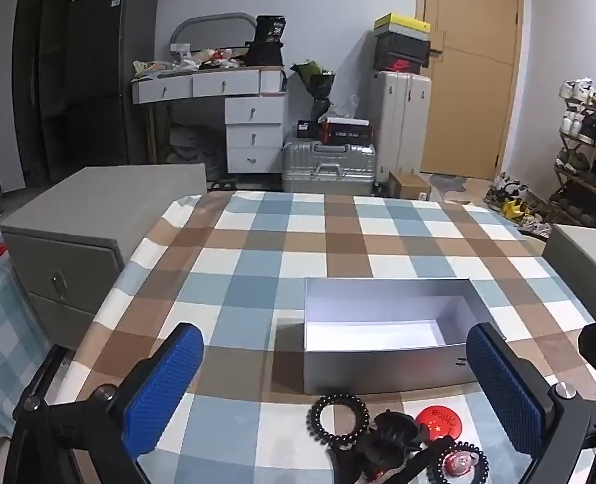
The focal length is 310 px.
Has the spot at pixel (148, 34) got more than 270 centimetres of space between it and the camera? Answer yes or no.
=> No
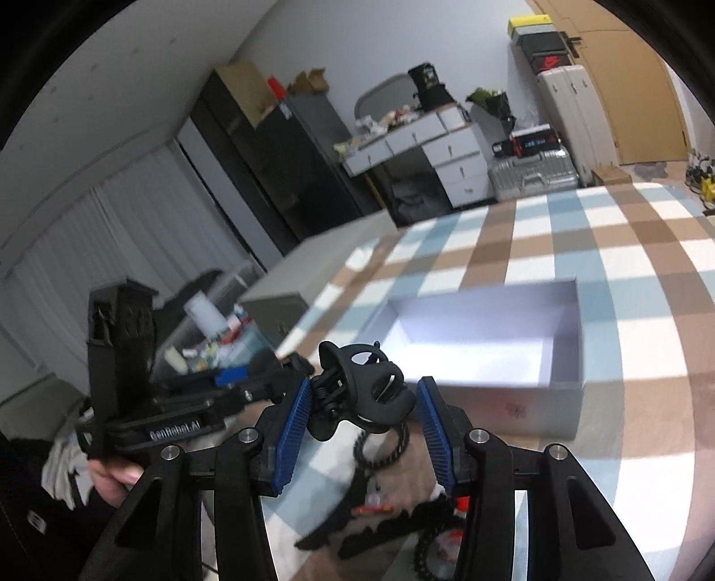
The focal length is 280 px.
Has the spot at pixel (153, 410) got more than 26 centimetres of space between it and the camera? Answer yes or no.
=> No
